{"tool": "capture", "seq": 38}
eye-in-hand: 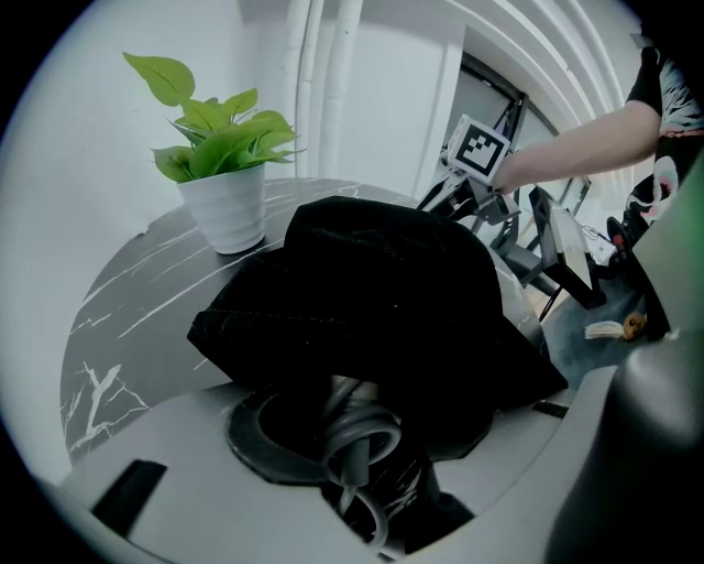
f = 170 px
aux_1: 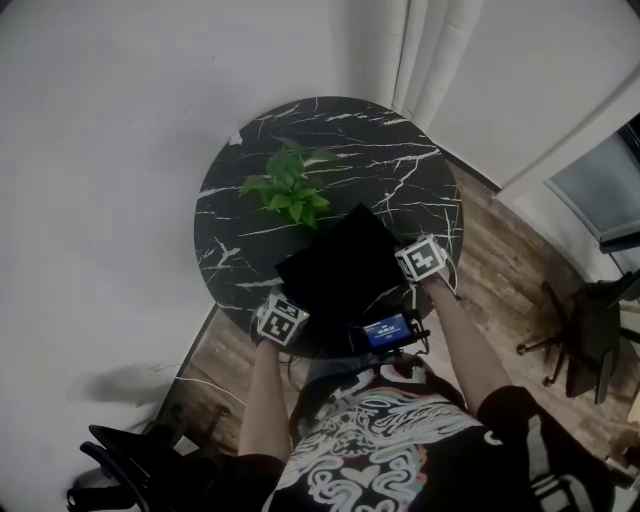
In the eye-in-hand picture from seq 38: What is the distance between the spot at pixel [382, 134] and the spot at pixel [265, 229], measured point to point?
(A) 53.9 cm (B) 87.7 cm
(B)
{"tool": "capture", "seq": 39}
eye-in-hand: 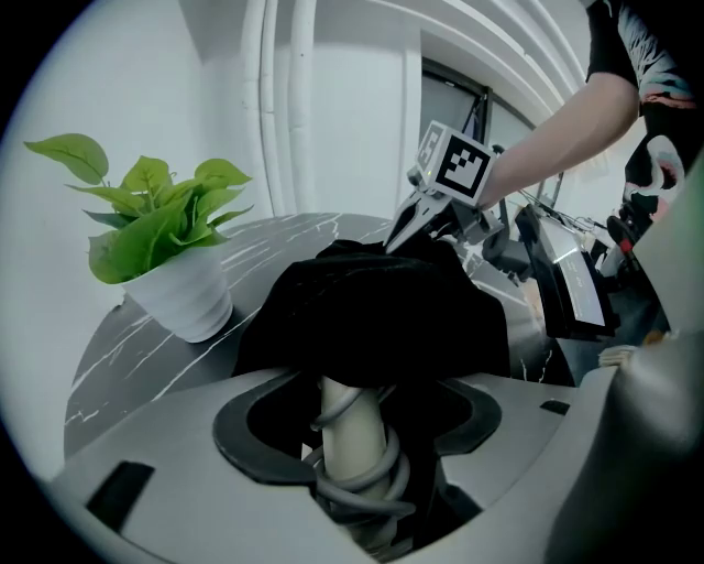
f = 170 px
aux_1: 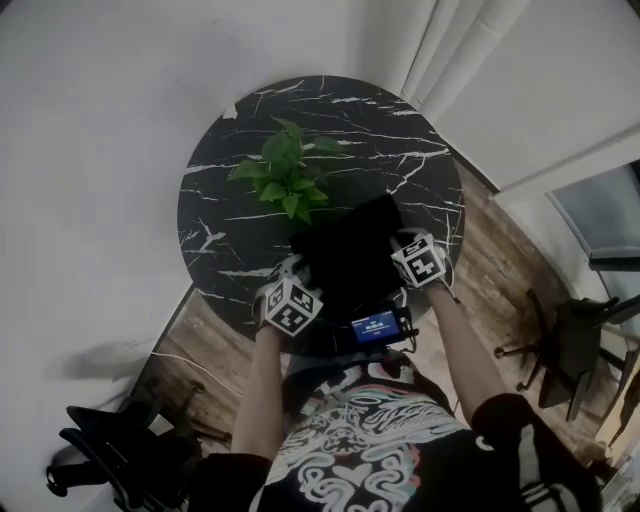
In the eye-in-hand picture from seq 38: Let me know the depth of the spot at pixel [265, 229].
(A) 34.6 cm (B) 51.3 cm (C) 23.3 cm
(C)
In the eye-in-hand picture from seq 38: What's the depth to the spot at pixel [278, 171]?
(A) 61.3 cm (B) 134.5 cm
(A)
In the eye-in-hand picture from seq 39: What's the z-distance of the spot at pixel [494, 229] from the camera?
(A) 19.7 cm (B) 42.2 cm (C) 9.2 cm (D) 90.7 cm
(A)
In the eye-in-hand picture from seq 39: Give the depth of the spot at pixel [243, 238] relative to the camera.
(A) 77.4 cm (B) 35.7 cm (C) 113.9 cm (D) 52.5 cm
(B)
